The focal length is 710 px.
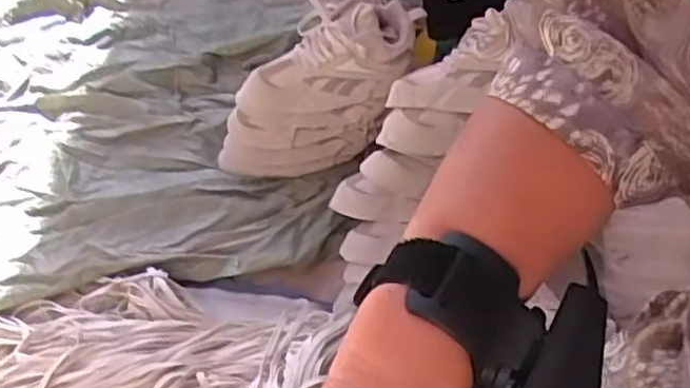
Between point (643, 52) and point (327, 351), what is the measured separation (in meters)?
0.543

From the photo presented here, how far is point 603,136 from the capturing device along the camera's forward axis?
0.894 ft

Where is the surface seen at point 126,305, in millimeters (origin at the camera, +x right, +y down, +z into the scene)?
(-267, 136, 873)

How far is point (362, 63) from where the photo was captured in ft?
3.230

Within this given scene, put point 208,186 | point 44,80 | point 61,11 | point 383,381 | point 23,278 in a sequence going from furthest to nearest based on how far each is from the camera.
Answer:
point 61,11
point 44,80
point 208,186
point 23,278
point 383,381

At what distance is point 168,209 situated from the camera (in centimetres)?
100.2

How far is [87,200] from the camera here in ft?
3.315

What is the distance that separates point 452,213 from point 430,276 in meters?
0.028

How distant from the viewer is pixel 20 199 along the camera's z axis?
103.3 cm

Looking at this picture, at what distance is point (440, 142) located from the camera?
83.8 cm

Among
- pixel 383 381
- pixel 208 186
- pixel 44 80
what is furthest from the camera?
pixel 44 80

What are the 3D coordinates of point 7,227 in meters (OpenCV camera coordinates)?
(-0.478, 0.047, 1.011)

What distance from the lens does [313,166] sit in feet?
3.627

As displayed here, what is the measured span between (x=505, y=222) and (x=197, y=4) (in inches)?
50.92

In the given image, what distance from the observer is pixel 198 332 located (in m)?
0.845

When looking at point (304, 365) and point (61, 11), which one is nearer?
point (304, 365)

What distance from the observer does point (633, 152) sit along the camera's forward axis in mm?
280

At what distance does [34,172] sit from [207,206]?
0.274 metres

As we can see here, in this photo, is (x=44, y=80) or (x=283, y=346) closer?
(x=283, y=346)

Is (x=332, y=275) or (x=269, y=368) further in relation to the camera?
(x=332, y=275)

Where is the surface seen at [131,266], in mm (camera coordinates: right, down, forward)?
(-283, 96, 944)

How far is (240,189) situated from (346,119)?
0.185 metres

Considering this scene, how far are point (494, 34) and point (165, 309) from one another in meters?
0.512
